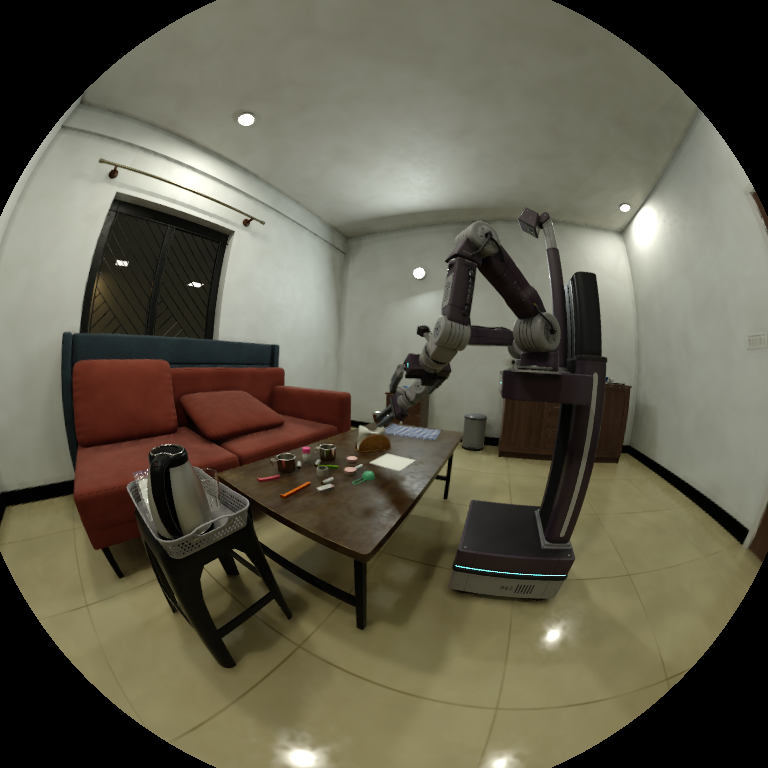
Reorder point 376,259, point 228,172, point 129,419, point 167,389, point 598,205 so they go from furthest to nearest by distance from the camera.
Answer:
1. point 376,259
2. point 598,205
3. point 228,172
4. point 167,389
5. point 129,419

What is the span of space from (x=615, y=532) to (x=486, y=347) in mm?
2229

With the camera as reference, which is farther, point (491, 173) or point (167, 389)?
point (491, 173)

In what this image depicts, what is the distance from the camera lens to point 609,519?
936 mm

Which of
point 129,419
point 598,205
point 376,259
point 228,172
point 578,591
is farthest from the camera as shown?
point 376,259

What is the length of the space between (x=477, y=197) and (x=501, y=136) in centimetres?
94.3

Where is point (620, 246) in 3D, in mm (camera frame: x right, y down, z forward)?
(2911, -1692, 1784)

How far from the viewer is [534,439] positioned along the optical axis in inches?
82.75

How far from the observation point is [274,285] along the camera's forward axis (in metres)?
2.31

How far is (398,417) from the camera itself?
1.04 metres

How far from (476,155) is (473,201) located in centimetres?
74.8

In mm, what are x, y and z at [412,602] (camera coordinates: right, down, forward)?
(103, 793, 671)

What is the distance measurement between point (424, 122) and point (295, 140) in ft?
3.48

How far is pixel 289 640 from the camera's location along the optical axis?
449mm

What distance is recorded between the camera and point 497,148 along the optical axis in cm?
130.0

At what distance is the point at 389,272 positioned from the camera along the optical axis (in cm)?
309.0

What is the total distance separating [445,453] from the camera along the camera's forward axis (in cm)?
111.0

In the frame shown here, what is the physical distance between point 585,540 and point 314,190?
365.0 centimetres

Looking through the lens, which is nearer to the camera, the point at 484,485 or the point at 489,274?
the point at 489,274

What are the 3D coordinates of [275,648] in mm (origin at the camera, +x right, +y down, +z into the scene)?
(-326, 794, 403)

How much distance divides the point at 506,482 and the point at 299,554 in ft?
5.04

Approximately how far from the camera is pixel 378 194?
2.22 metres

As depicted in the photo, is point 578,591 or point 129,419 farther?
point 129,419
